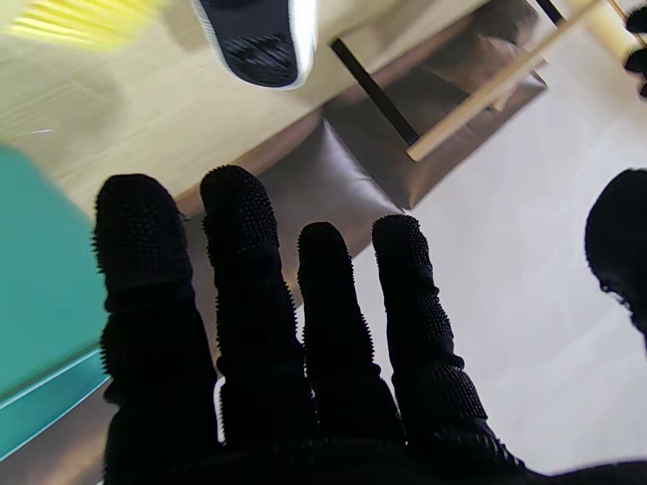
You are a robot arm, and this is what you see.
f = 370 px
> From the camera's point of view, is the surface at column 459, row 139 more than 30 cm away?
yes
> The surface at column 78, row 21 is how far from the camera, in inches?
7.6 in
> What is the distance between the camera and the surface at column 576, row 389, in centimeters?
56.6 cm
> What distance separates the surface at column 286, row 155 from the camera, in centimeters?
56.9 cm
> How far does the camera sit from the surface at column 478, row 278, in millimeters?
577 mm
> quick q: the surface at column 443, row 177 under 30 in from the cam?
yes
